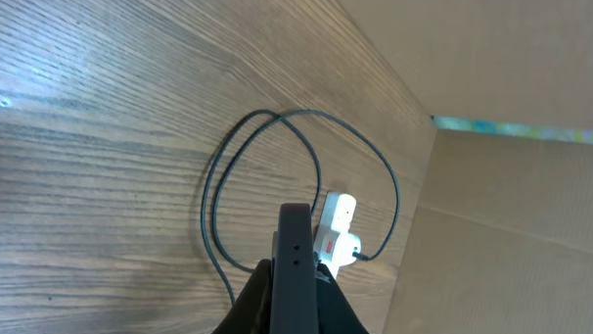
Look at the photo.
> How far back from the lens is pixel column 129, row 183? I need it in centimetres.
I'd say 28.5 centimetres.
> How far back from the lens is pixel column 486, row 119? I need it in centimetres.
I'd say 70.9 centimetres.
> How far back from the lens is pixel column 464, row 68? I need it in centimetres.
I'd say 52.8 centimetres.
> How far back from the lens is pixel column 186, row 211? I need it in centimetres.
I'd say 33.3 centimetres.
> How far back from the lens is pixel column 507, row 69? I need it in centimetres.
I'd say 49.4 centimetres.
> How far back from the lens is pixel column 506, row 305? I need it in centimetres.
I'd say 65.7 centimetres.
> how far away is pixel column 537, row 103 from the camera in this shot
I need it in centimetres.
The depth is 56.6 centimetres.
